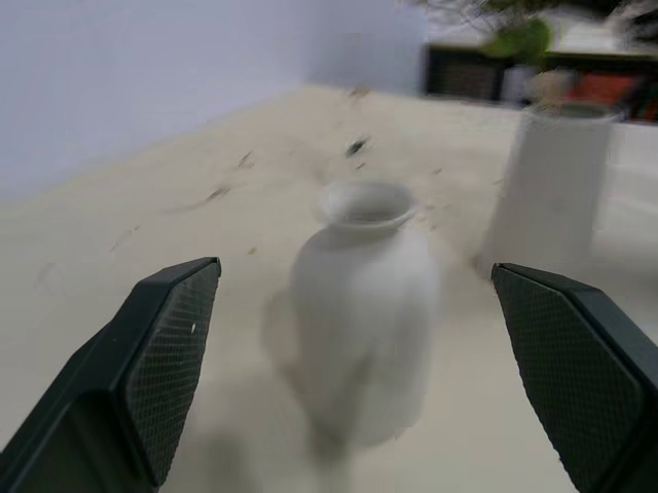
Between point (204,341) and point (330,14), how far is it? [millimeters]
around 881 millimeters

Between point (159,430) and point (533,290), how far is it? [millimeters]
around 77 millimeters

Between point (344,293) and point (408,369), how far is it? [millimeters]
around 56 millimeters

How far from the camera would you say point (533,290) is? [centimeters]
around 8.5 centimeters

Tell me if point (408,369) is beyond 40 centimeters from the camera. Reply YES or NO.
NO

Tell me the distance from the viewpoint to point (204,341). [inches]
around 3.6 inches

